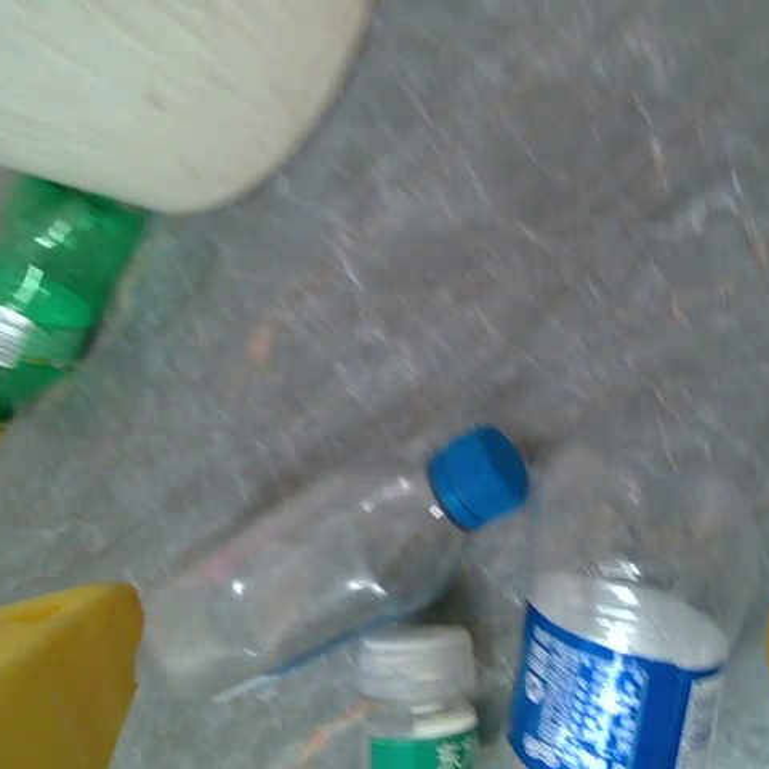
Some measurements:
the depth move for the green bottle near column 48, row 290 to reach the blue-capped bottle near column 297, row 591, relative to the camera, is closer
To place the green bottle near column 48, row 290 at the blue-capped bottle near column 297, row 591, the robot would have to move it horizontally to the right in the image.
Between the bin near column 144, row 96 and the blue-labelled bottle near column 625, row 657, the one farther from the gripper's fingertips is the bin.
In the image, the sideways direction away from the white-capped bottle near column 417, row 713 for the gripper is right.
Relative to the green bottle near column 48, row 290, the white-capped bottle near column 417, row 713 in camera depth is closer.
